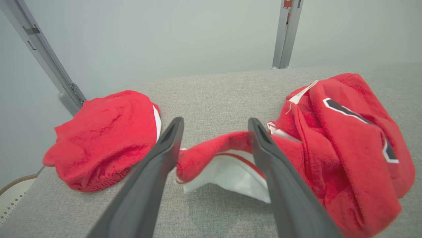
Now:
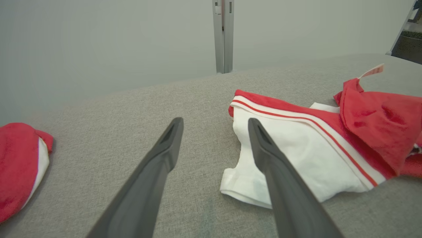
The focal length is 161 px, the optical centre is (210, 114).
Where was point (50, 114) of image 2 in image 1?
[144, 88]
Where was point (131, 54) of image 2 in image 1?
[197, 42]
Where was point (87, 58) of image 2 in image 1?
[159, 43]
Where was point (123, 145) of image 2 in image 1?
[217, 119]
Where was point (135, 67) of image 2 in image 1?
[198, 55]
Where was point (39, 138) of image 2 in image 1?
[153, 105]
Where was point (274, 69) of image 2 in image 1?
[344, 69]
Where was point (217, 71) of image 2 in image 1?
[273, 65]
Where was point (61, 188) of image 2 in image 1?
hidden
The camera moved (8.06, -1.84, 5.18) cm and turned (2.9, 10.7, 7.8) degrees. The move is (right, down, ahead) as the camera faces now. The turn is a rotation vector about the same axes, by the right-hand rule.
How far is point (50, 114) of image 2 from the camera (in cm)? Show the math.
Match in image 1: (144, 88)
Lens distortion: too large to triangulate
Depth by eye: about 30.7 cm
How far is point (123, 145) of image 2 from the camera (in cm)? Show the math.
Match in image 1: (217, 119)
Lens distortion: small
With the camera's turn undone = (217, 119) rotated by (-2.9, -10.7, -7.8) degrees = (188, 128)
Parallax in x = 188 - 123 = 65 px
Pixels from centre = 188 - 210 = -22 px
Depth = (focal length * move right - pixels from centre * move ahead) / parallax = (161 * 8.06 - (-22) * 5.18) / 65 = (1297.66 - (-113.96)) / 65 = 1411.62 / 65 = 21.7 cm
